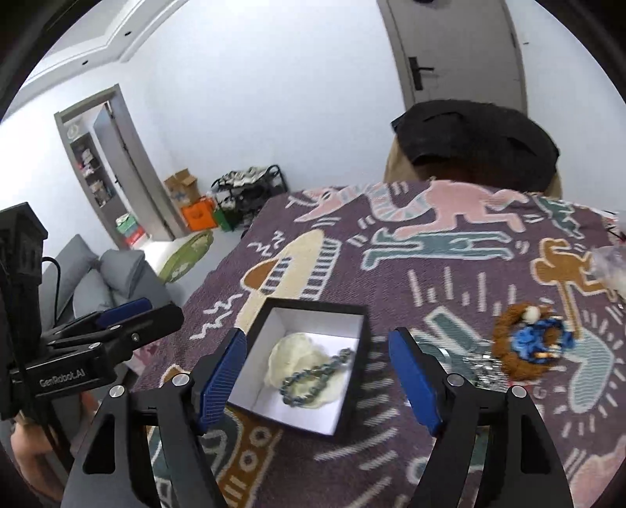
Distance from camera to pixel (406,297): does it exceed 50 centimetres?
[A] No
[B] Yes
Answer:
[A]
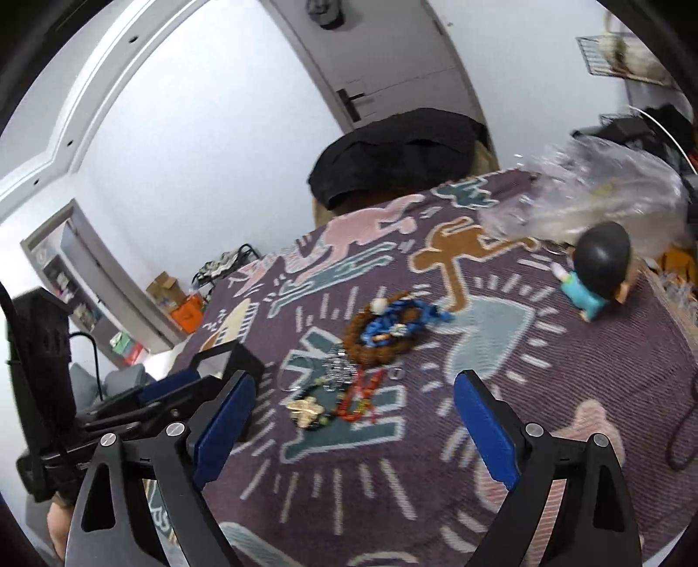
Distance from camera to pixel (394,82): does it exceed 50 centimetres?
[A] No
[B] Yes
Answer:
[B]
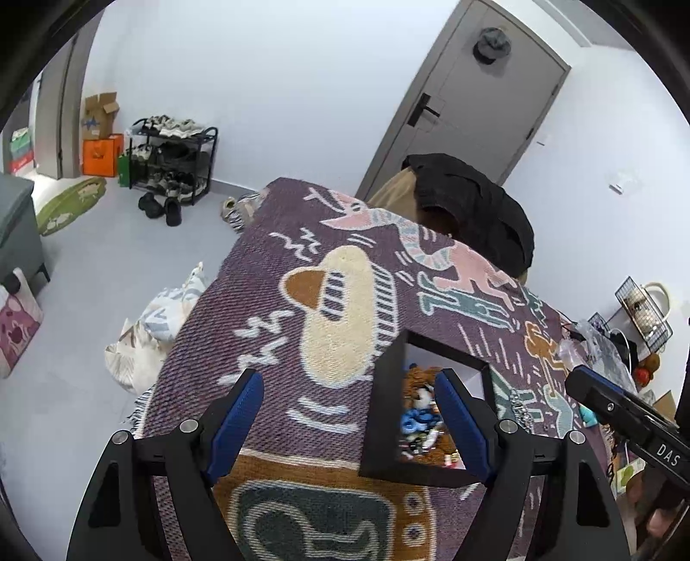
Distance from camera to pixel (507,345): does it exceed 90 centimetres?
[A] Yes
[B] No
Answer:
[B]
